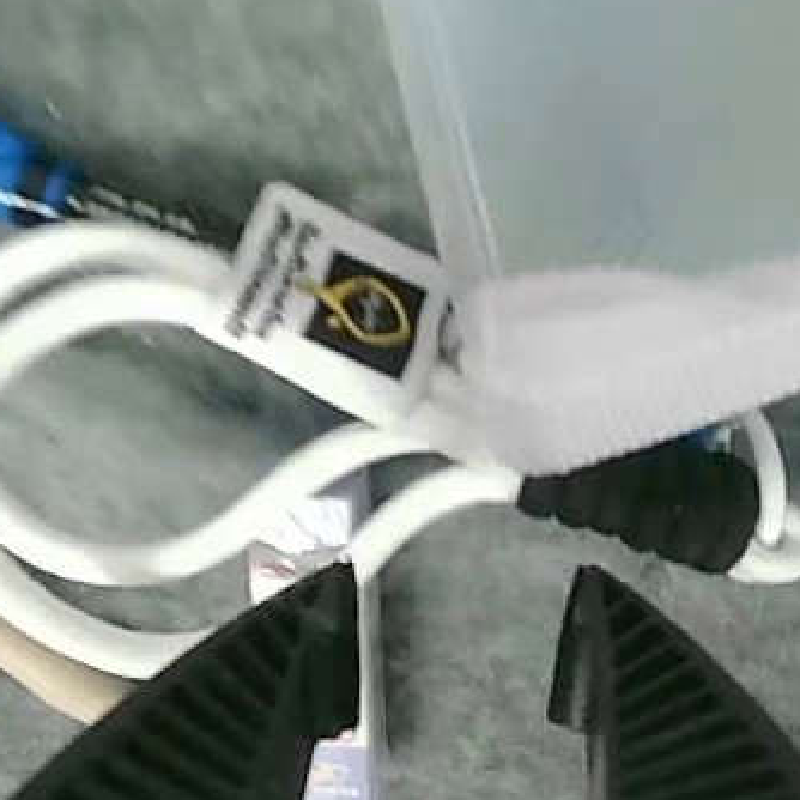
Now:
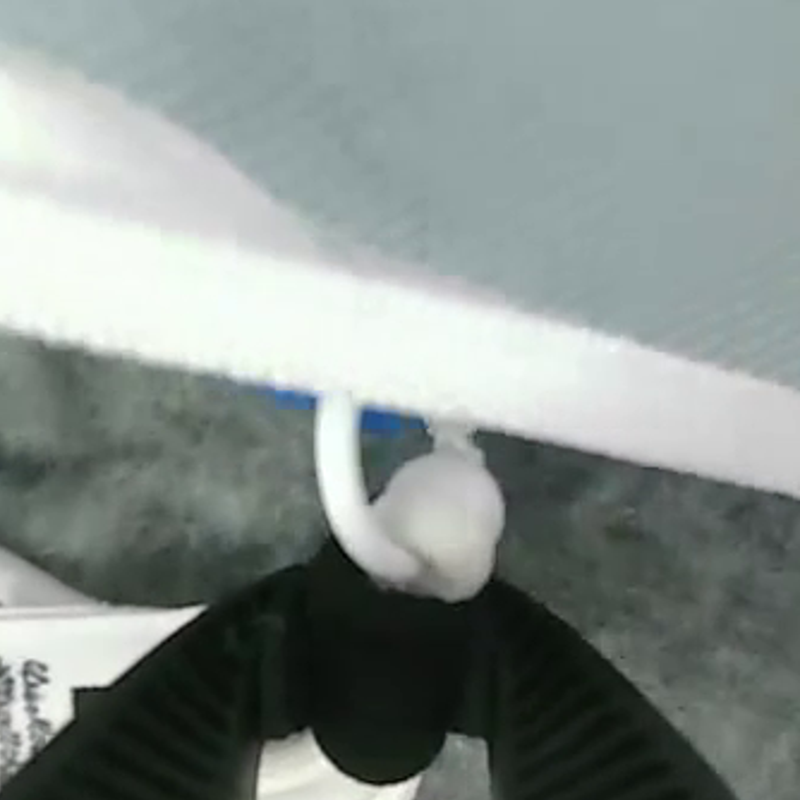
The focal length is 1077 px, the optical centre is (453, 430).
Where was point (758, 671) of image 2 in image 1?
out of view
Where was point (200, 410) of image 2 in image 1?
hidden
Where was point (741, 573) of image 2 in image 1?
out of view
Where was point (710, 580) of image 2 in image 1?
out of view
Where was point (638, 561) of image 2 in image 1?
out of view
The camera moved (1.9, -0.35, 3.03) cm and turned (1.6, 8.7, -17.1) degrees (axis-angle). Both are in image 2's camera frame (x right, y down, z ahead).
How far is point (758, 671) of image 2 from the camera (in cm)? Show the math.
Same point in image 1: out of view, so can't triangulate
Estimated depth: about 13.6 cm
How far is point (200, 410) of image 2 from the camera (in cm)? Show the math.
Same point in image 1: hidden, so can't triangulate
Estimated depth: about 12.7 cm
